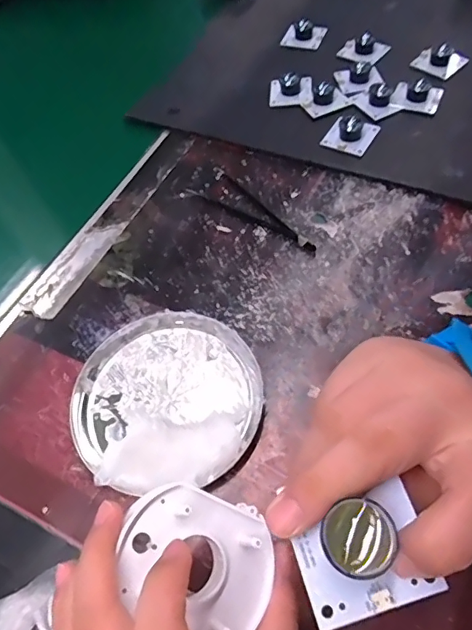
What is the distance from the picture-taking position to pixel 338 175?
1.415 ft

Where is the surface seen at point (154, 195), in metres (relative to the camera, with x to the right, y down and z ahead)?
(-0.075, -0.111, 0.443)

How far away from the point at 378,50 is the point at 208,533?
527 millimetres

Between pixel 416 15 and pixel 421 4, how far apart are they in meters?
0.012

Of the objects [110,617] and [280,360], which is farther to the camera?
[280,360]

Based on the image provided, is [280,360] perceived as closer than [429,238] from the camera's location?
Yes

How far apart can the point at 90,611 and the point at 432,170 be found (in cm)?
41.4

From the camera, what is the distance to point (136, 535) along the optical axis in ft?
0.661

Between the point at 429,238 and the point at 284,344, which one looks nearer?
the point at 284,344

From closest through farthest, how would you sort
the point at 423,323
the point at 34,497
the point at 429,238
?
the point at 34,497
the point at 423,323
the point at 429,238

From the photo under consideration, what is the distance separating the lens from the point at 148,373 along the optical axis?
1.146ft

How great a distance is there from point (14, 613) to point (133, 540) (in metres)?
0.103

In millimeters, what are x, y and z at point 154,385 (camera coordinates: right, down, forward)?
(-58, 50, 344)

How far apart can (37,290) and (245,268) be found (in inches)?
6.83

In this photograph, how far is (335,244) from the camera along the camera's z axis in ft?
1.294

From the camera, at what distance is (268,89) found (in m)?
0.503

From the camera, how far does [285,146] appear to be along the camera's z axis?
0.458 metres

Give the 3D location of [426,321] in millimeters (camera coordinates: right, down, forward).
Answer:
(140, 4, 349)

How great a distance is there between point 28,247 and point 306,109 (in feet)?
2.504

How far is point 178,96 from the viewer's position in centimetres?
53.8

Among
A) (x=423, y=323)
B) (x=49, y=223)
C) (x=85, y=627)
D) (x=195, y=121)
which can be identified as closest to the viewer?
(x=85, y=627)

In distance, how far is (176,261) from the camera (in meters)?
0.401

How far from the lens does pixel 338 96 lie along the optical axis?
1.582ft
